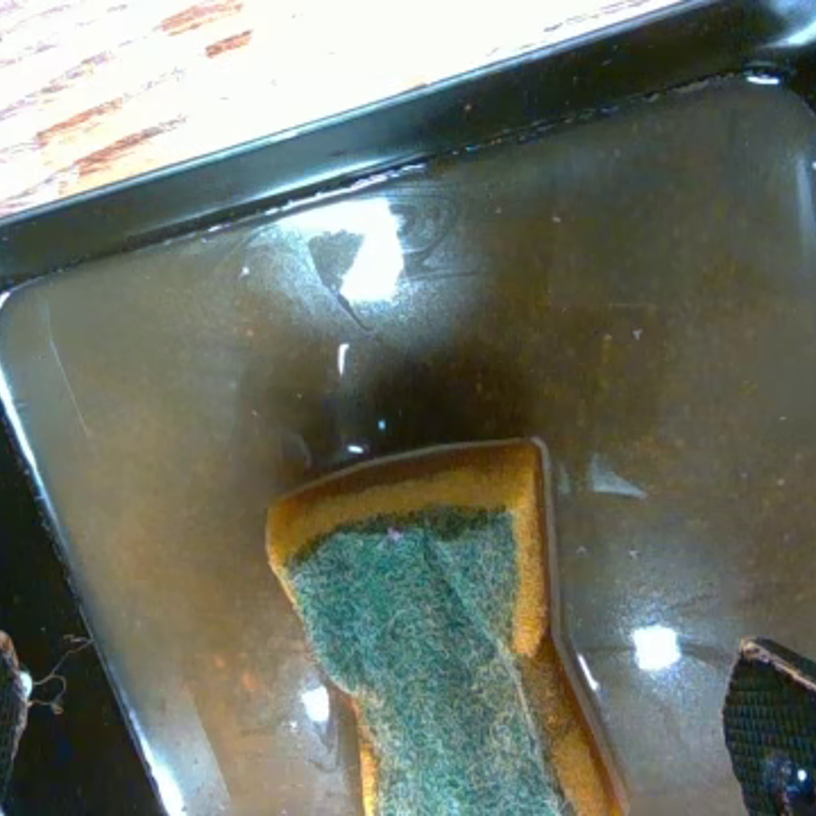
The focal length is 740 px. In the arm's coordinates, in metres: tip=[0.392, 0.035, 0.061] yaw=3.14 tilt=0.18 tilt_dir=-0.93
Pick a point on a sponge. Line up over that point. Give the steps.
Sponge: pixel (409, 540)
Where the gripper would land: (391, 553)
Offset right in the image: about 0.003 m
Offset up in the image: about 0.003 m
Image right, in the arm's axes = (cos(yaw), sin(yaw)) = (cos(3.14), sin(3.14)) = (-1.000, 0.002)
Image up, in the arm's axes = (-sin(yaw), cos(yaw)) = (-0.002, -1.000)
Move = offset right * image right + offset up * image up = 0.003 * (-1.000, 0.002) + 0.003 * (-0.002, -1.000) = (-0.003, -0.003) m
New position = tip + move = (0.392, 0.035) + (-0.003, -0.003) = (0.389, 0.032) m
Length of the move = sqrt((-0.003)^2 + (-0.003)^2) = 0.004 m
Lined up before moving (within 0.02 m)? 0.004 < 0.02, so yes
